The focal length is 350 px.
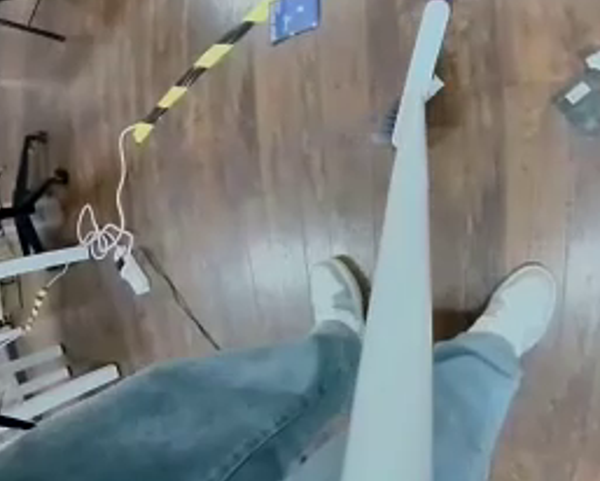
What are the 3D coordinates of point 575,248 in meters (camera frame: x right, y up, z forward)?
(0.413, 0.012, 0.443)

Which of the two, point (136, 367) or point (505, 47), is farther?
point (136, 367)

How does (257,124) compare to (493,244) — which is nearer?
(493,244)

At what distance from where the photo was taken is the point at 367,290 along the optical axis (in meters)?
0.673

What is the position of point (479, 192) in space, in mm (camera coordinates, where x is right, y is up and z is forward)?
(283, 90, 536)

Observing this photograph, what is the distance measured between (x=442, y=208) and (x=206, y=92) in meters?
0.651

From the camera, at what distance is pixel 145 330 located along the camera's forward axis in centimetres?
121.0

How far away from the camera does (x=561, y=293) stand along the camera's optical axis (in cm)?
45.5

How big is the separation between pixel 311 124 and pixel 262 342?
0.508 meters

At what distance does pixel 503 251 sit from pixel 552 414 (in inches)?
12.17

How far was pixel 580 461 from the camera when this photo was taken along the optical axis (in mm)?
414

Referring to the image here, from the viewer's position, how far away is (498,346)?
0.399 m

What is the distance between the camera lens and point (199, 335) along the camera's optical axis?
1.019 metres

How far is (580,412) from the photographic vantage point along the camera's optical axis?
42.4cm

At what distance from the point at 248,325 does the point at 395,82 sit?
0.631 m

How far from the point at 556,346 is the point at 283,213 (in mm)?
596

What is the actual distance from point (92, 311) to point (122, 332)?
0.272 metres

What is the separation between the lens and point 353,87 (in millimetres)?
666

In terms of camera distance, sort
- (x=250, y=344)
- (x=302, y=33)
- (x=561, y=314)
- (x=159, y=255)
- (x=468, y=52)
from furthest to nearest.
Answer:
(x=159, y=255) > (x=250, y=344) > (x=302, y=33) > (x=468, y=52) > (x=561, y=314)

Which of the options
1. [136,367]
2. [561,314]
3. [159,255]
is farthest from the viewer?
[136,367]

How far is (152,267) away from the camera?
112.4 cm

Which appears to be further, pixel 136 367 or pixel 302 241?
pixel 136 367

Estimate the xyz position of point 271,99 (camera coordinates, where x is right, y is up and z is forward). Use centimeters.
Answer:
(-6.5, 30.0, 78.4)
